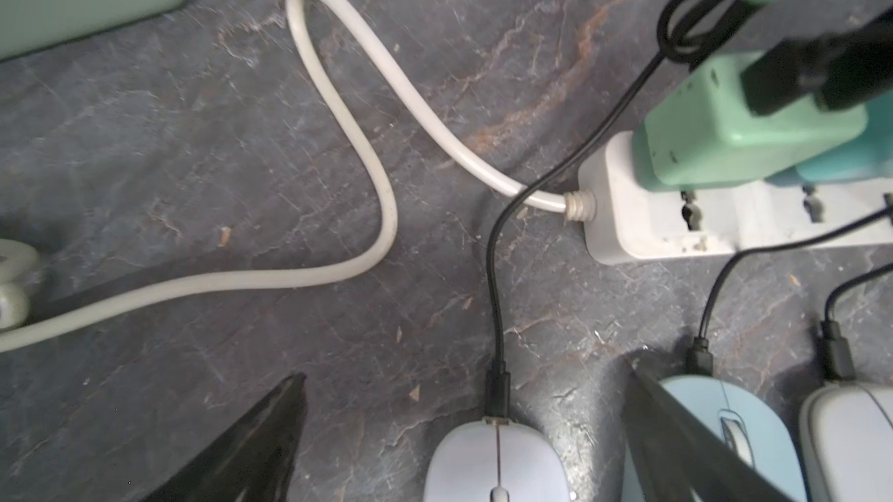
If a robot mixed up left and right and fetched what it thought was the right one of the white mouse at column 495, row 473 and the power strip in this image, which would it bring, the power strip or the white mouse at column 495, row 473? Answer in JSON. -> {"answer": "the white mouse"}
Suppose the picture is drawn on a screen starting at its bottom row. Which shows up first, the black plug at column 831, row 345 or the wireless mouse at column 851, row 473? Answer in JSON. -> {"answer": "the wireless mouse"}
After flipping this image so left swaps with right, is the black plug on the right or left? Answer in JSON. -> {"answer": "left"}
To drag the white mouse at column 495, row 473 away from the power strip, should I pull it leftward in the picture? Answer in JSON. -> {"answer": "yes"}
